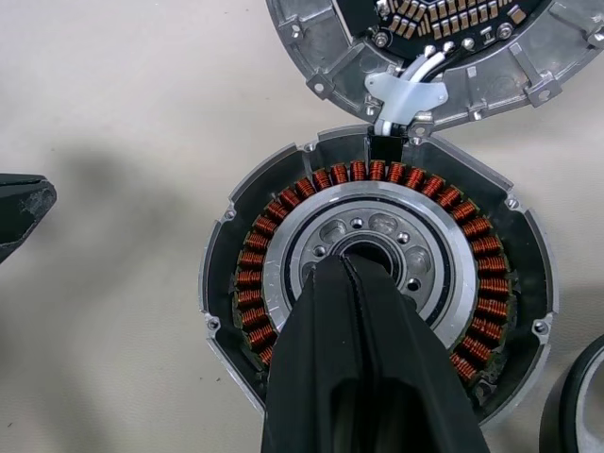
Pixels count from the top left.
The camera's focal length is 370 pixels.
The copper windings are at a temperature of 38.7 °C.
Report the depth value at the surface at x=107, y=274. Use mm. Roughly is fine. Looks like 150 mm.
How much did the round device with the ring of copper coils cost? Can't tell from the photo
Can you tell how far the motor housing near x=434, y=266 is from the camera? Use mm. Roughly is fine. I'd estimate 102 mm.
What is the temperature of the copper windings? 38.7 °C
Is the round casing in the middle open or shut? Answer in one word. Open
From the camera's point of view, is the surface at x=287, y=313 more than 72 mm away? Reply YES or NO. YES.
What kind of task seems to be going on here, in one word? Assembly
